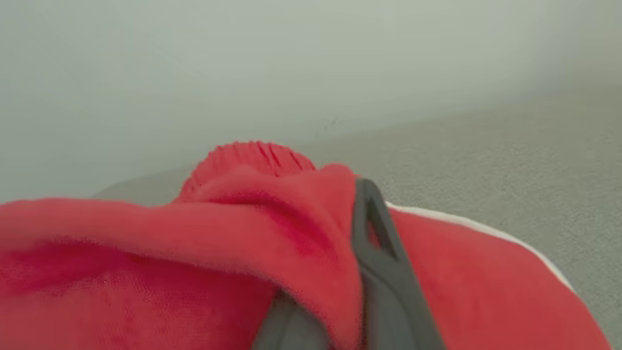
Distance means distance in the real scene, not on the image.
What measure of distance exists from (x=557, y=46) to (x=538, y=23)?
0.250 feet

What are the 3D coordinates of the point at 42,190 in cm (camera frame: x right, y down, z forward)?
(-39.9, 2.4, 68.0)

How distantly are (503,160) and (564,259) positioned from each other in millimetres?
140

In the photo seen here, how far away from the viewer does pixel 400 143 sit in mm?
487

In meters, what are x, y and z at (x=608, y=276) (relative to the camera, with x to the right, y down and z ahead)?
(0.220, 0.074, 0.318)

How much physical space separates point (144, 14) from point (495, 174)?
468 millimetres

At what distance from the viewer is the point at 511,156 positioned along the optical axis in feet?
1.491

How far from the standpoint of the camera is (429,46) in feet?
2.439

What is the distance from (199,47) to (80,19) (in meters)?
0.145

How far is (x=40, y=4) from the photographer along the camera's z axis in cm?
55.6

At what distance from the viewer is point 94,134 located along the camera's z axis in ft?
2.165

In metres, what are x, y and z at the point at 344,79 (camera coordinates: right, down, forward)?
(0.053, -0.152, 0.734)

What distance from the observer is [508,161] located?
44.7cm

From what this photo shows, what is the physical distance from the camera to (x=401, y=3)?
0.690 metres

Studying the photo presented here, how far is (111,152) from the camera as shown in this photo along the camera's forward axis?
0.683 m

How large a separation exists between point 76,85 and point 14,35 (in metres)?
0.087

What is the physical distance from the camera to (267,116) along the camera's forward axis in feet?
2.393

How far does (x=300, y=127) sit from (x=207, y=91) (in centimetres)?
16.4
